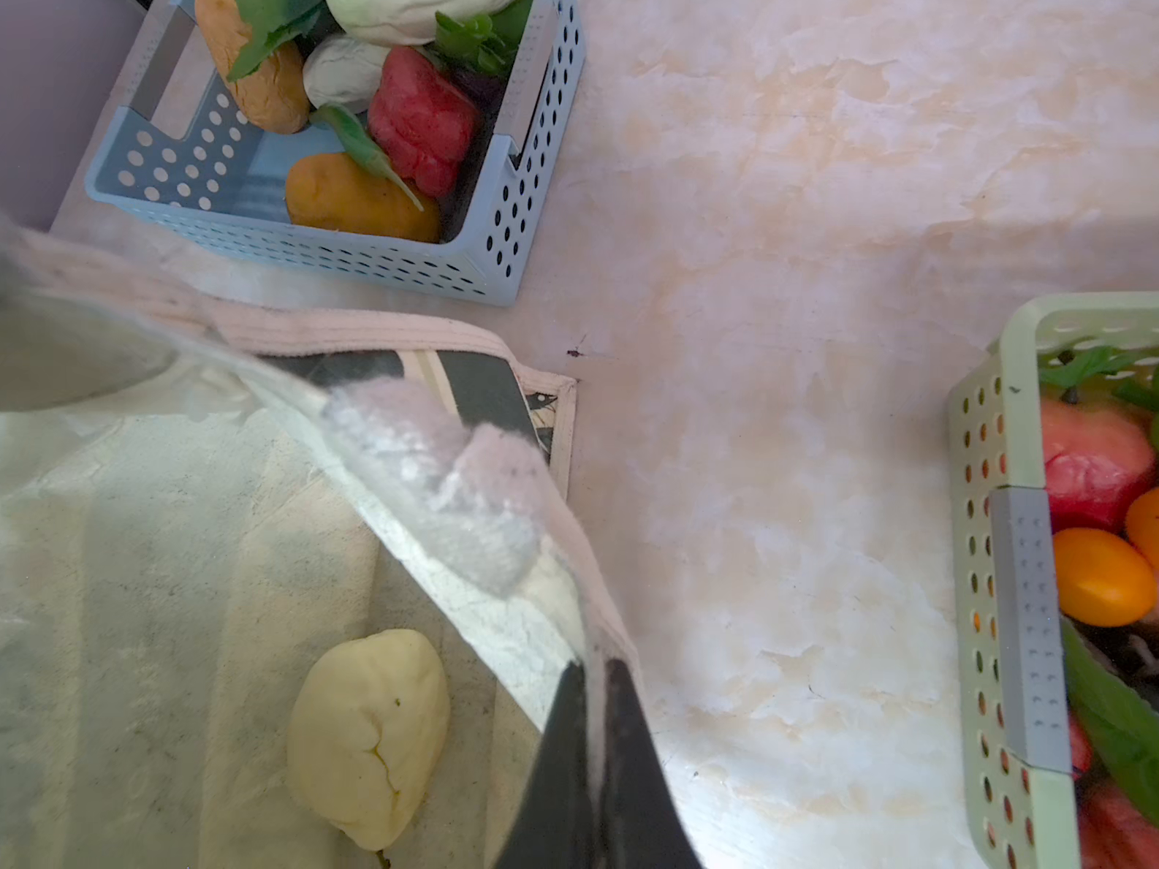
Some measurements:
<question>What distance separates the pale green basket seen at x=1055, y=331 from the pale cream toy vegetable seen at x=368, y=727, in cm? Roughly is fine.</question>
<answer>roughly 31 cm</answer>
<question>Along the viewing direction, how far away is the pale cream toy vegetable seen at x=368, y=727, in cm? Roughly is fine.</question>
<answer>roughly 21 cm</answer>
<question>How wide is the pale cream toy vegetable seen at x=368, y=727, so I know how far to open the claw, in cm? Roughly is fine.</question>
<answer>roughly 7 cm</answer>
